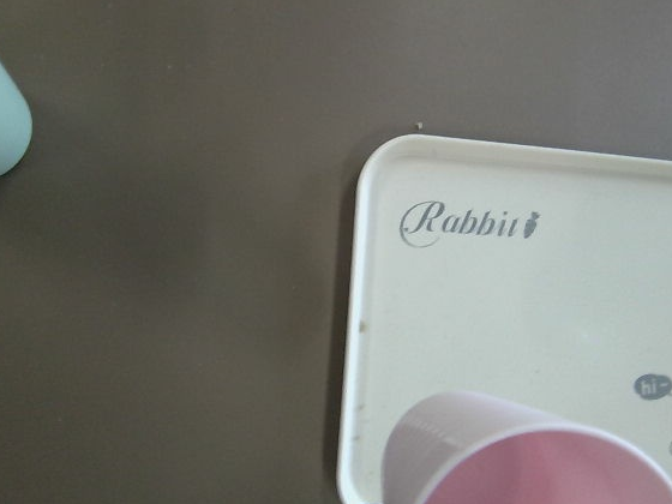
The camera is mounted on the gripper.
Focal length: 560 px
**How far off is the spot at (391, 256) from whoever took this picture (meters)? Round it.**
0.32 m

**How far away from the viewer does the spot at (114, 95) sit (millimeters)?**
298 mm

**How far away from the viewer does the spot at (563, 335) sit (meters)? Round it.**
0.34 m

